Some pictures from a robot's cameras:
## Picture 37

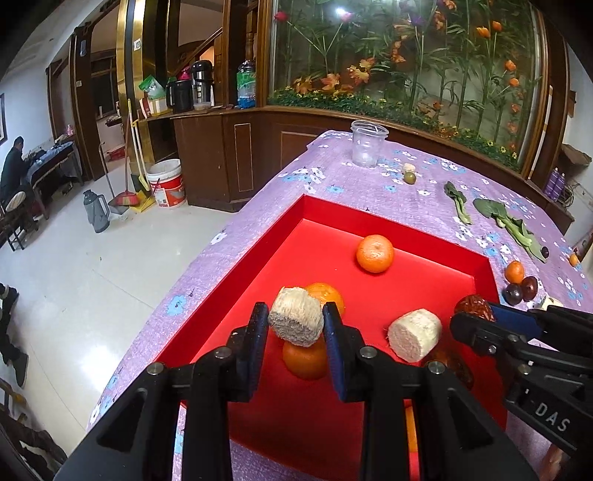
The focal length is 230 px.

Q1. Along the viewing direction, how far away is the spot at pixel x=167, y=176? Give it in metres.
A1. 1.458 meters

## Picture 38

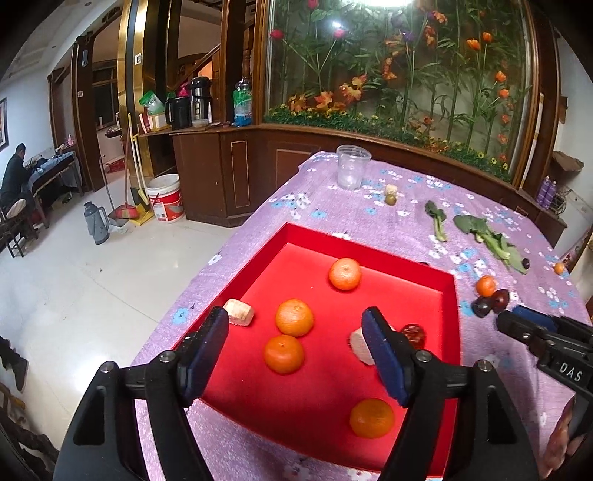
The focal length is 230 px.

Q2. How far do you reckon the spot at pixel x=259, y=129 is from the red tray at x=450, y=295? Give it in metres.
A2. 1.404 meters

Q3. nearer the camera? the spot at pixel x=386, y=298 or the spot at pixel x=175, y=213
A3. the spot at pixel x=386, y=298

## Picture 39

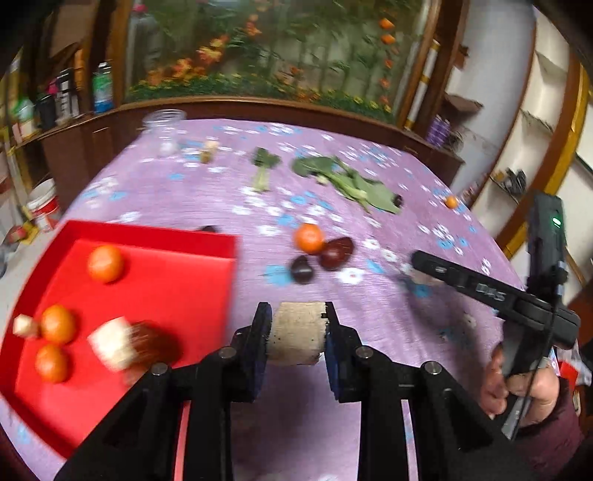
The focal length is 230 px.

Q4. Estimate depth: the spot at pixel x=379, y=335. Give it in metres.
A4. 0.197 meters

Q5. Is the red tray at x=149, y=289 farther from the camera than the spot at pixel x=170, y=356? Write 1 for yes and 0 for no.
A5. 1

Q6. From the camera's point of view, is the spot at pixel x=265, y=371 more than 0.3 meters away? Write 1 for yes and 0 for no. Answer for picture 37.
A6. 0

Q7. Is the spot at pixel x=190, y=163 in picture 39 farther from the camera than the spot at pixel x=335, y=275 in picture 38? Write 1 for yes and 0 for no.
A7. 1

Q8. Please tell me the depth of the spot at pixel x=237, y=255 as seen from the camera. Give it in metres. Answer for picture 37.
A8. 0.226 meters

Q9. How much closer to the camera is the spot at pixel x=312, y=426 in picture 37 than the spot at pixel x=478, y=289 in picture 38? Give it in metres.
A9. 0.134 meters

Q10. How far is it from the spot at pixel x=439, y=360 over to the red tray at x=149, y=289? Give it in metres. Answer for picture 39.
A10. 0.303 meters

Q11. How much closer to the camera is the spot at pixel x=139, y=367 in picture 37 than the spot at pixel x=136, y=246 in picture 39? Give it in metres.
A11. 0.081 meters

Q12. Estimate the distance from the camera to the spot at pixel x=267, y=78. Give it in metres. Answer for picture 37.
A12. 1.100 meters

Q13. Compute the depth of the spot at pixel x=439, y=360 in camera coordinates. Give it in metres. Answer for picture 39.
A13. 0.183 meters

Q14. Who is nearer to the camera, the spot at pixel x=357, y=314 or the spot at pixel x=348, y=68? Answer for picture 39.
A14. the spot at pixel x=357, y=314

